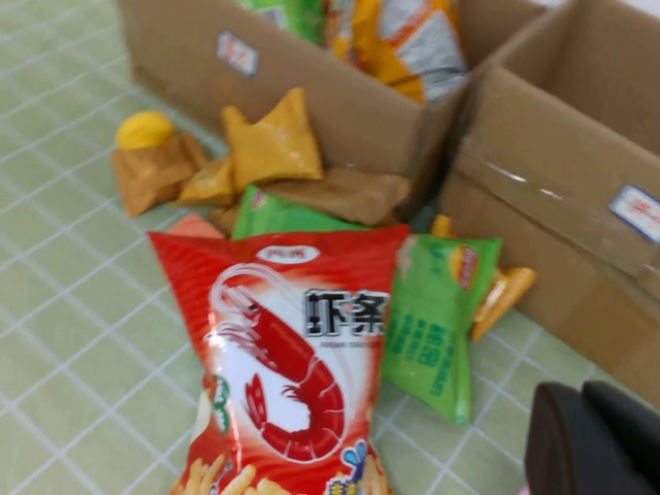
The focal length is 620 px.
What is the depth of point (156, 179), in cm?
51.5
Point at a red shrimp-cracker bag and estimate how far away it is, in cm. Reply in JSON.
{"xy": [285, 309], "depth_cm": 36.2}
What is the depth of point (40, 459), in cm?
39.2
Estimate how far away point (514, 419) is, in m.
0.467
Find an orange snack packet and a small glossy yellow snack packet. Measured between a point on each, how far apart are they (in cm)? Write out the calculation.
Orange snack packet: pixel (512, 283), depth ≈ 48.7 cm
Small glossy yellow snack packet: pixel (273, 149), depth ≈ 48.2 cm
Offset in the image plane ≈ 21.2 cm
Depth offset = 48.7 - 48.2 = 0.5 cm
Total distance = √(offset in the image plane² + depth offset²) = √(21.2² + 0.5²) = 21.2 cm
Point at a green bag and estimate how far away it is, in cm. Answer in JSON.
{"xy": [443, 277], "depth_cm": 44.1}
